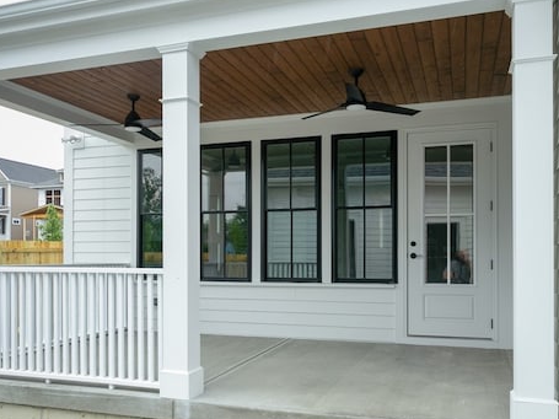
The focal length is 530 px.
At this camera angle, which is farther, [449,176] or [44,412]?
[449,176]

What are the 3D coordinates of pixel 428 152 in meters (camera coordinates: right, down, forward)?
(1.49, -0.57, 5.36)

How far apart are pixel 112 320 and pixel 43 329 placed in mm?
718

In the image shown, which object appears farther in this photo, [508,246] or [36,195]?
[36,195]

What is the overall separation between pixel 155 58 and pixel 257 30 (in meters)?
0.80

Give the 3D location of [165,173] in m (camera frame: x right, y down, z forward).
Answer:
(-0.75, -0.23, 3.46)

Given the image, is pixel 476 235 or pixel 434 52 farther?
pixel 476 235

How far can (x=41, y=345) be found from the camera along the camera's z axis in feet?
13.0

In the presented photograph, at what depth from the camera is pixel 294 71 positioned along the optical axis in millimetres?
4377

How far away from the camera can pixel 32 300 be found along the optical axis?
4064 millimetres

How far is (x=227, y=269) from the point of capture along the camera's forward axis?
6.02 metres

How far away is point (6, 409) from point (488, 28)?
4352mm

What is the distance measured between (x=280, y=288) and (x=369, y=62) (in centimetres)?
264

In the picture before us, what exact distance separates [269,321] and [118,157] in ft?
8.97

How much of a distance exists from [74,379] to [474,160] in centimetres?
402

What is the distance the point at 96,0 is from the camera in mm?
3473

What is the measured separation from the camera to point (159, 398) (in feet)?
11.1

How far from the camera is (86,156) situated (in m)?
6.62

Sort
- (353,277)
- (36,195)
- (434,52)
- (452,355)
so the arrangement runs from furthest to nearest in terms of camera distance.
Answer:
1. (36,195)
2. (353,277)
3. (452,355)
4. (434,52)

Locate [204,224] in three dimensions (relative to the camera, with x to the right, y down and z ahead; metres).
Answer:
(-0.87, 0.17, 6.16)

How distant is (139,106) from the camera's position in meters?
5.51

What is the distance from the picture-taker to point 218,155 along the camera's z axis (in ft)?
20.3

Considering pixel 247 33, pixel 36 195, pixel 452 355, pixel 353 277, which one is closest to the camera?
pixel 247 33
